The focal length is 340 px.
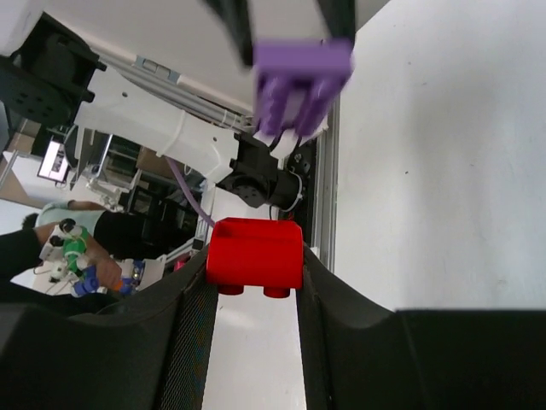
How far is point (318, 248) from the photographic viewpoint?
1.585ft

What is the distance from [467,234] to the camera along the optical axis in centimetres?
30.2

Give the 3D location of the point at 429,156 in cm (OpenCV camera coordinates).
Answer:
(17.2, -5.8, 36.5)

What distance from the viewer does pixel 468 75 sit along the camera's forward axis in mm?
353

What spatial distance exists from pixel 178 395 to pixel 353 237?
37.3 centimetres

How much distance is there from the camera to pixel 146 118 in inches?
15.63

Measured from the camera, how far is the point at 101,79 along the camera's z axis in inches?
14.56

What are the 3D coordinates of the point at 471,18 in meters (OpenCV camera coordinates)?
(0.223, -0.216, 0.372)

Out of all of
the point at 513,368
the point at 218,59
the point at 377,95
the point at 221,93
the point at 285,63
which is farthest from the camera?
the point at 221,93

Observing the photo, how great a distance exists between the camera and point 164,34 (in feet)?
2.256

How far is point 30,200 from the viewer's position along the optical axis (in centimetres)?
309.0

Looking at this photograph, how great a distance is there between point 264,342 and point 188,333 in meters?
0.476

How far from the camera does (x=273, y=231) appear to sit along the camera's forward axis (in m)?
0.122

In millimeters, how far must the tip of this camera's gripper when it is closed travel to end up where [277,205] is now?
393

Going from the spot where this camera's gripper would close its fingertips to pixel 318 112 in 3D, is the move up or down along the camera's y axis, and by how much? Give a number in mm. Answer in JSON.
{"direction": "up", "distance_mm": 56}

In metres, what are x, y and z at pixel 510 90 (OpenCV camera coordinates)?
(0.222, -0.112, 0.308)

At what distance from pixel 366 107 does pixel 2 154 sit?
3512mm

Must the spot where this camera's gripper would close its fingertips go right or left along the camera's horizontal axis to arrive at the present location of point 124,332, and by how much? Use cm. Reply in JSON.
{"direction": "left", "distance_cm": 1.6}

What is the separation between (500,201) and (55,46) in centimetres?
46.1

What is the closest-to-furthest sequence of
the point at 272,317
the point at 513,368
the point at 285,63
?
the point at 513,368
the point at 285,63
the point at 272,317

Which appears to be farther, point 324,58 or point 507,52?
point 507,52

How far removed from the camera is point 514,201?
0.278 m

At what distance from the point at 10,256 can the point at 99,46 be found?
671mm

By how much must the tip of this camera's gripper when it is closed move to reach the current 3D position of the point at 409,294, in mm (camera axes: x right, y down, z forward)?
(144, 69, 187)

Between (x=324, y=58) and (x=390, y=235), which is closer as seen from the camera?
(x=324, y=58)

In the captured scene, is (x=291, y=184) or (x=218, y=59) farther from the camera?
(x=218, y=59)

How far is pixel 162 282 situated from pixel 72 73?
0.355 metres
